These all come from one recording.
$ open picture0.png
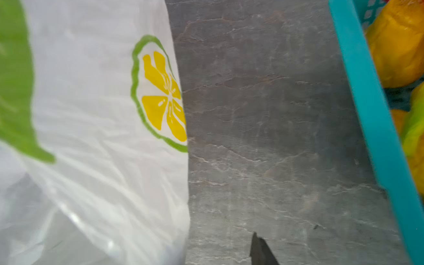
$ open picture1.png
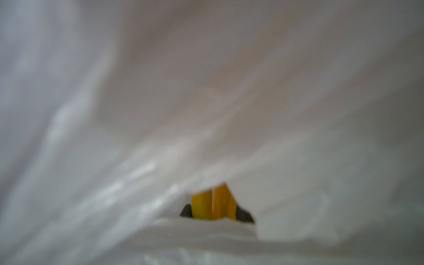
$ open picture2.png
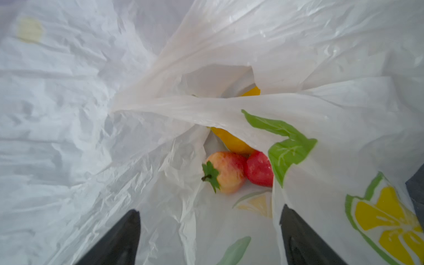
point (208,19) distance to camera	12.4 centimetres
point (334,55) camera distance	12.1 centimetres
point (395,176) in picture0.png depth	12.3 centimetres
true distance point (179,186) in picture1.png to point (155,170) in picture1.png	2.9 centimetres
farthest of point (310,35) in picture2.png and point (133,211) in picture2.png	point (310,35) in picture2.png
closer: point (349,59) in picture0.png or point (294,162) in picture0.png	point (349,59) in picture0.png
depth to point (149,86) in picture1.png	15.9 centimetres
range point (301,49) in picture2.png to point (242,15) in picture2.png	4.6 centimetres
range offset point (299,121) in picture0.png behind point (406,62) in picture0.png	6.3 centimetres
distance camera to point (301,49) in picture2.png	12.5 centimetres
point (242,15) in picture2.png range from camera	11.6 centimetres
